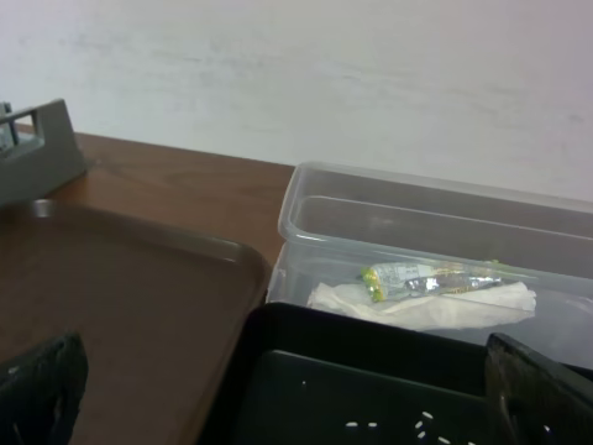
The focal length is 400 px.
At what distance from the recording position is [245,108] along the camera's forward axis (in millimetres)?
589

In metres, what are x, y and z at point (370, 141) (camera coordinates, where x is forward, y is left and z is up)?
(0.588, -0.106, 0.118)

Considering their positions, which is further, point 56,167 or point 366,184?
point 56,167

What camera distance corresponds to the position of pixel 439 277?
358 mm

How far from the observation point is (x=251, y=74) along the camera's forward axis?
564 millimetres

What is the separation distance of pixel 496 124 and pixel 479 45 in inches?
4.23

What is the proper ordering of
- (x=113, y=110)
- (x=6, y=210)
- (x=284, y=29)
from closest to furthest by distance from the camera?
(x=6, y=210), (x=284, y=29), (x=113, y=110)

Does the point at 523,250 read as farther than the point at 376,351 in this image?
Yes

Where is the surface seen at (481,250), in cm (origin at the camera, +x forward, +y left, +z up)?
(39.4, -17.8, -2.7)

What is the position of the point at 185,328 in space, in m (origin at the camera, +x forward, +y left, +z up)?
(0.319, 0.089, -0.085)

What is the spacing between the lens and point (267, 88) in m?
0.570

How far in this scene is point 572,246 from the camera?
1.241 ft

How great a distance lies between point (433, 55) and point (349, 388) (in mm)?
431

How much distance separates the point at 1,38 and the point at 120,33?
0.654 ft

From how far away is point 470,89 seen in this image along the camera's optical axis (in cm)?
53.6

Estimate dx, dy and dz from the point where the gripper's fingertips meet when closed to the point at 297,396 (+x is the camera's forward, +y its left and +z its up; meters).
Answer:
(0.183, -0.005, -0.086)

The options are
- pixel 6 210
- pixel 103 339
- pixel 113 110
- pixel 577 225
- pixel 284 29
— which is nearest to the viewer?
pixel 103 339

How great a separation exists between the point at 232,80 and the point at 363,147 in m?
0.213

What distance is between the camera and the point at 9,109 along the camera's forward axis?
18.10 inches

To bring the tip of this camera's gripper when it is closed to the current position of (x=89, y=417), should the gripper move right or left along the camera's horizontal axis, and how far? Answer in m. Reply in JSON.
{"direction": "left", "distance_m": 0.125}

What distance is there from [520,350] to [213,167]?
0.545 meters

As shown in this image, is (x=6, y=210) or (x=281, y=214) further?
(x=6, y=210)

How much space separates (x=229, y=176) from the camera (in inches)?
22.54

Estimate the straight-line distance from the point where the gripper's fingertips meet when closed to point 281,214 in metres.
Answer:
0.197

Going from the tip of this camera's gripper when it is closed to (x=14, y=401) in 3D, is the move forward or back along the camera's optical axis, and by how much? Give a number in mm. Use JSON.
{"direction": "back", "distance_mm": 25}

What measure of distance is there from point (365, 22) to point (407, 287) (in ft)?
1.153

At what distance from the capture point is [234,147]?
0.623 meters
